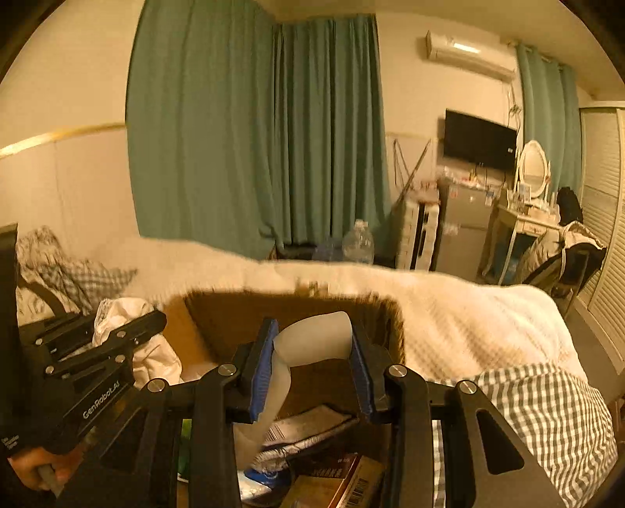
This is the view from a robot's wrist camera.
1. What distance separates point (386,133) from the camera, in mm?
1771
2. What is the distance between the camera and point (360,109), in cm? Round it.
175
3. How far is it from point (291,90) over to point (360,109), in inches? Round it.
26
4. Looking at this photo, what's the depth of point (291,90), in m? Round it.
1.81
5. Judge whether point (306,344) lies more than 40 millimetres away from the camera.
yes
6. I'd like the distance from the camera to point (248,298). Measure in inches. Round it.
10
